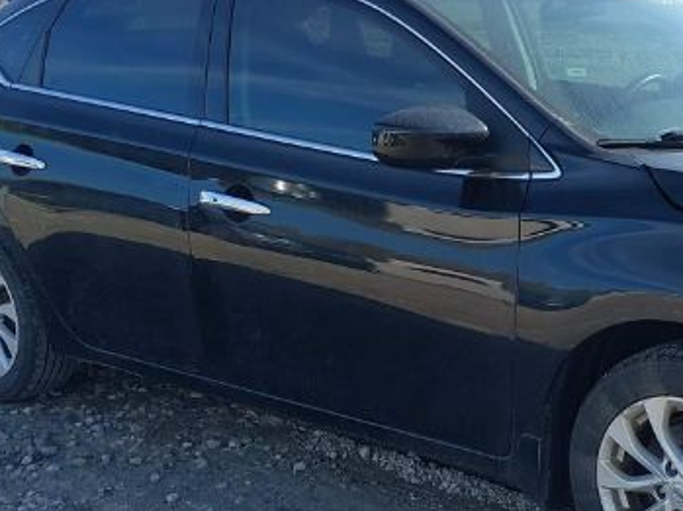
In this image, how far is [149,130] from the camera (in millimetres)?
4799

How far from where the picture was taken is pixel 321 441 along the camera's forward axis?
5.07 metres

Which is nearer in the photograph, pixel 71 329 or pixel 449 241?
pixel 449 241

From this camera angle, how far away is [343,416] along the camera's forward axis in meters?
4.35

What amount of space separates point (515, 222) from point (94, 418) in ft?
7.55

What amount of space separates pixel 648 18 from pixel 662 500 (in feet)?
6.12

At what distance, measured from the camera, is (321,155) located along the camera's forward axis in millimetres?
4281

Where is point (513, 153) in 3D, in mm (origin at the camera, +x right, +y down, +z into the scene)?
(476, -283, 3837)

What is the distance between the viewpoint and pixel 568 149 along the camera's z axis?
12.4 ft

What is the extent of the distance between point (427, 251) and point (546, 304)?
43cm

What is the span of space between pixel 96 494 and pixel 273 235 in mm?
1126

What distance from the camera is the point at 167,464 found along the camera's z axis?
4.98m

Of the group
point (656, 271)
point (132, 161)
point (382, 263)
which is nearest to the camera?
point (656, 271)

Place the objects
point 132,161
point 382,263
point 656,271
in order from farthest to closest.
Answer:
point 132,161
point 382,263
point 656,271

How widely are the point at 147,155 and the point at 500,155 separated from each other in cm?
141

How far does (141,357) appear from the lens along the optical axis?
501 cm

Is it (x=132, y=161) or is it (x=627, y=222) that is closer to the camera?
(x=627, y=222)

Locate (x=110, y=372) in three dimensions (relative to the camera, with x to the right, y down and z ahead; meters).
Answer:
(-0.95, 0.49, 5.95)

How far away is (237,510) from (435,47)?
1.63 m

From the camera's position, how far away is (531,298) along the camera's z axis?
3.75 meters

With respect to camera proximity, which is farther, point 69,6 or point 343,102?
point 69,6

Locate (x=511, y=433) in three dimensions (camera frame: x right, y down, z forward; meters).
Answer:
(0.48, 0.50, 3.89)

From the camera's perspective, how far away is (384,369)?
417 centimetres
